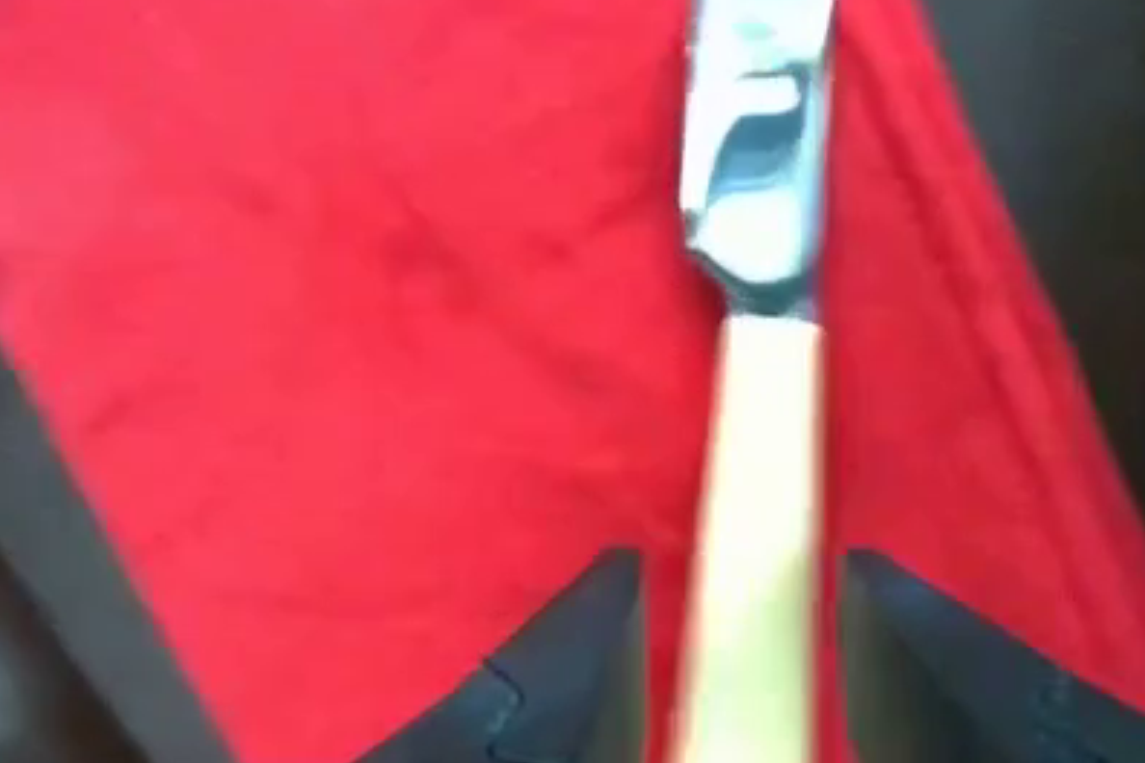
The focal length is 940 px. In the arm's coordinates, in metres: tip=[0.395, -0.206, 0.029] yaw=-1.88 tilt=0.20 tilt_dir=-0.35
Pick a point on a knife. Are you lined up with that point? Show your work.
Knife: pixel (750, 342)
Where the gripper would land: (756, 598)
Offset right in the picture ≈ 0.000 m
Offset up in the picture ≈ 0.029 m
Picture right, in the arm's axes = (cos(yaw), sin(yaw)) = (cos(-1.88), sin(-1.88)) = (-0.304, -0.953)
Picture up, in the arm's axes = (-sin(yaw), cos(yaw)) = (0.953, -0.304)
Move = offset right * picture right + offset up * picture up = 0.000 * (-0.304, -0.953) + 0.029 * (0.953, -0.304) = (0.028, -0.009) m
Goal = tip + move = (0.395, -0.206) + (0.028, -0.009) = (0.423, -0.215) m
Length of the move = sqrt(0.028^2 + (-0.009)^2) = 0.029 m
Lined up (within 0.02 m)? 0.029 >= 0.02, so no
